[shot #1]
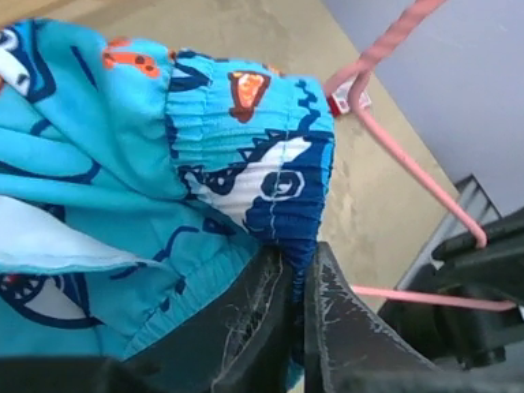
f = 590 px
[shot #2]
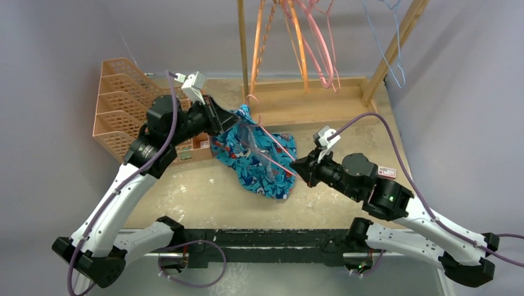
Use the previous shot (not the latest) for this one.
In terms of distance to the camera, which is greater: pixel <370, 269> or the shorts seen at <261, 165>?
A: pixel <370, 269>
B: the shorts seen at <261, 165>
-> A
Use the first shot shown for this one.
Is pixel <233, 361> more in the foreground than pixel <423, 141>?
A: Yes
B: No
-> A
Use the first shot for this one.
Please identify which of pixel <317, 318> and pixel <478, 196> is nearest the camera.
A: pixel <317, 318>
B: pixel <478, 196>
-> A
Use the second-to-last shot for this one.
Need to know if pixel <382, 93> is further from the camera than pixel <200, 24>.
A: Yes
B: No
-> A
